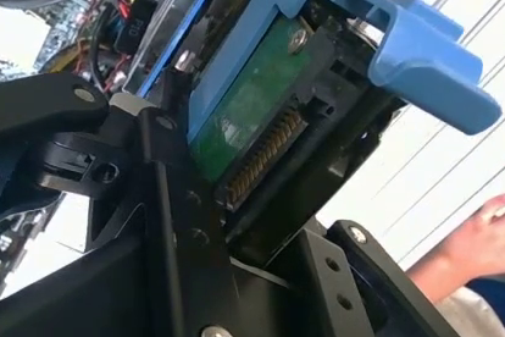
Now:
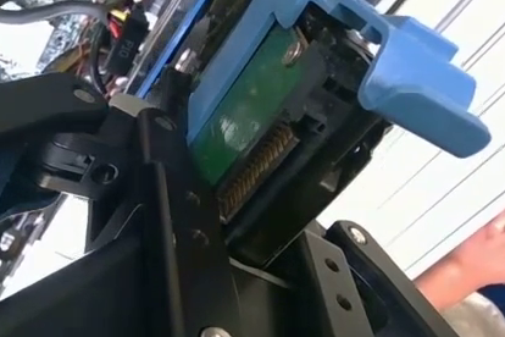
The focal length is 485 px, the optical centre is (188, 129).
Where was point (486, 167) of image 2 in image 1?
[470, 158]
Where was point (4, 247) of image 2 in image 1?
[2, 248]
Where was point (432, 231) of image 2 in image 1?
[423, 222]
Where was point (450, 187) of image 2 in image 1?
[439, 177]
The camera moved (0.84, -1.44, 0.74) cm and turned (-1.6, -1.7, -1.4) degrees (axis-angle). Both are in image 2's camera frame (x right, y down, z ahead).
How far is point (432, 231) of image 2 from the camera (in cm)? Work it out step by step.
Same point in image 1: (423, 222)
Lens distortion: small
Without the rotation = (423, 222) rotated by (1.6, 1.7, 1.4) degrees = (438, 215)
Parallax in y = 215 − 231 = -16 px
Pixels from centre = 215 − 129 = 86 px
Depth = (focal length × move down − pixels from centre × move ahead) ÷ parallax = (485 × (-1.44) − 86 × 0.74) ÷ (-16) = (-698.4 − 63.64) ÷ (-16) = -762.04 ÷ (-16) = 47.6 cm
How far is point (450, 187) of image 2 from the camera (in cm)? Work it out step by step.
Same point in image 1: (439, 177)
Lens distortion: small
Without the rotation = (439, 177) rotated by (1.6, 1.7, 1.4) degrees = (456, 170)
Parallax in y = 170 − 187 = -17 px
Pixels from centre = 170 − 129 = 41 px
Depth = (focal length × move down − pixels from centre × move ahead) ÷ parallax = (485 × (-1.44) − 41 × 0.74) ÷ (-17) = (-698.4 − 30.34) ÷ (-17) = -728.74 ÷ (-17) = 42.9 cm
